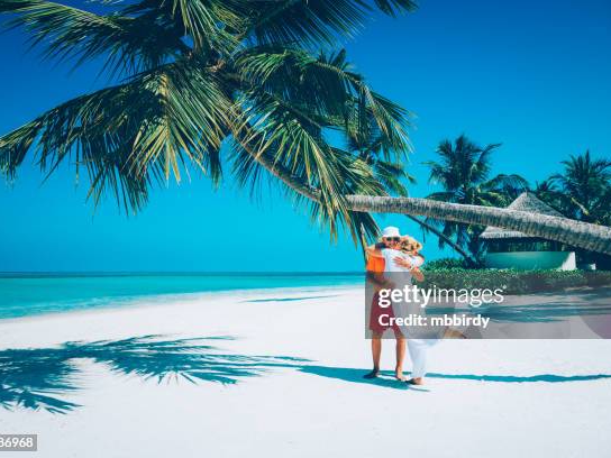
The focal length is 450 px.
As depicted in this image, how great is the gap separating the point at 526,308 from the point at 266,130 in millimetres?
9903

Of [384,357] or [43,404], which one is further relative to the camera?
[384,357]

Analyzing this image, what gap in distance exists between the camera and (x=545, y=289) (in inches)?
662

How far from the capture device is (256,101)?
5115 millimetres

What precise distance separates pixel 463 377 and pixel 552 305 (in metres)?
8.58

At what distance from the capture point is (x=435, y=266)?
1987 cm

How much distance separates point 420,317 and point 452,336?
3343 millimetres

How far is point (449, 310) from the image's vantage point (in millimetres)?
12145

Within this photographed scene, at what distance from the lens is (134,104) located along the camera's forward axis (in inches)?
183

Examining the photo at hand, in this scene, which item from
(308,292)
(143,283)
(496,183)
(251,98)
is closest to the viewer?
(251,98)

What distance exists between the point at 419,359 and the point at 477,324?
157 inches

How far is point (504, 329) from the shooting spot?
8.16 m

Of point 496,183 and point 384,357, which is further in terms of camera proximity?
point 496,183

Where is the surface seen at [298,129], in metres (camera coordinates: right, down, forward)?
(-0.08, -1.04, 4.74)

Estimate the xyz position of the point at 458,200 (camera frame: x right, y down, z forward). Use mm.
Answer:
(9361, -1746, 27626)

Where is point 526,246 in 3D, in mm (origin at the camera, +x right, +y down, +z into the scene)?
(9896, 783, 20300)

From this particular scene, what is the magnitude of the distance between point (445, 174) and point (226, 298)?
15384 millimetres

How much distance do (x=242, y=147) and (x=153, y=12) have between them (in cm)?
210

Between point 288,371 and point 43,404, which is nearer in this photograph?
point 43,404

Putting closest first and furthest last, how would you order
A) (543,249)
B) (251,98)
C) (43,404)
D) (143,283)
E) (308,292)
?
(43,404) < (251,98) < (543,249) < (308,292) < (143,283)

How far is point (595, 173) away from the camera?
28.6 m

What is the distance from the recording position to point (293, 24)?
19.3 ft

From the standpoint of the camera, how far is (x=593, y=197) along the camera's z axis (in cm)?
2855
